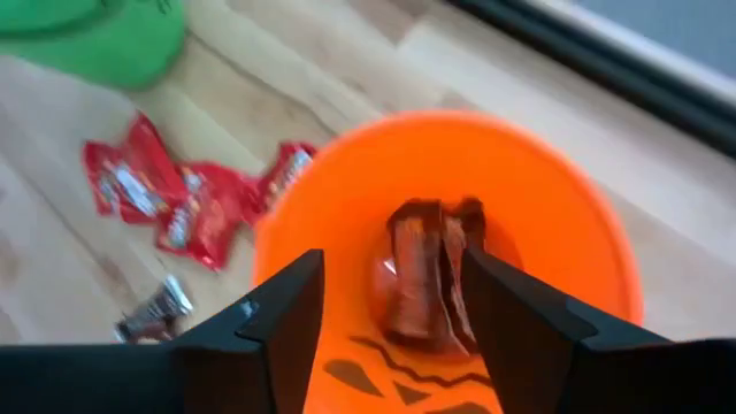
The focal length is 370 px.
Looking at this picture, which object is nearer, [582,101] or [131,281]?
[582,101]

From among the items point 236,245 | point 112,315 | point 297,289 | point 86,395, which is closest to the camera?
point 86,395

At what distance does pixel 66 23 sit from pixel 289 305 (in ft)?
0.91

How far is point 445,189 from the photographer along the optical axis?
0.713 feet

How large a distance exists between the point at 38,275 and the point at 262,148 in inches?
9.86

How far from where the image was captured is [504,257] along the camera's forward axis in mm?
230

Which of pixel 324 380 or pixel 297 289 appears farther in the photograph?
pixel 324 380

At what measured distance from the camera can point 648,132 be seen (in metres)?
0.23

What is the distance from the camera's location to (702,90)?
0.22 meters

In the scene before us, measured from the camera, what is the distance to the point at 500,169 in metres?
0.17

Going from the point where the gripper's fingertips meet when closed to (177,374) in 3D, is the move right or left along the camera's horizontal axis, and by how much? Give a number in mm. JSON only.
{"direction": "left", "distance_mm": 29}

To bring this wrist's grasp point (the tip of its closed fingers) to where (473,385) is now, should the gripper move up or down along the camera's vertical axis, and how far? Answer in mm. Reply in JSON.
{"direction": "down", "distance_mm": 79}

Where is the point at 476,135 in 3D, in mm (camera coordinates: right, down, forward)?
(45, -28, 154)

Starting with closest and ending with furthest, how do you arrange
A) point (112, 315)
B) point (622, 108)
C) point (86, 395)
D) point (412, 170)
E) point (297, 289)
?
point (86, 395), point (297, 289), point (412, 170), point (622, 108), point (112, 315)

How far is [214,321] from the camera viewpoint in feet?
0.21

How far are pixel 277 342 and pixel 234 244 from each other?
248mm

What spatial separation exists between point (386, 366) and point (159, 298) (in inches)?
7.84

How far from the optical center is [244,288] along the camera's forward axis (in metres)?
0.29

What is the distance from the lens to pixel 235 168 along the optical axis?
12.09 inches

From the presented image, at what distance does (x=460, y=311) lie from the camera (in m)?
0.22

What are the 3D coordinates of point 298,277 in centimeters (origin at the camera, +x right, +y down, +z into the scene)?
(-1.5, 1.7, 8.4)

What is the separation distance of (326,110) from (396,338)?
17.7 cm

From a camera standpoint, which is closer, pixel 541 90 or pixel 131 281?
pixel 541 90

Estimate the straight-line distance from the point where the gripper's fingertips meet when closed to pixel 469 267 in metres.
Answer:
0.02

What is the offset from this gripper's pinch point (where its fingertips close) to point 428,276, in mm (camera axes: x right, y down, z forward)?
(27, 25, 116)

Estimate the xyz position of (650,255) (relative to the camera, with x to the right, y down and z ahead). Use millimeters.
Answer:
(172, 31, 223)

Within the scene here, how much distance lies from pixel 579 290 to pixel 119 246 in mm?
351
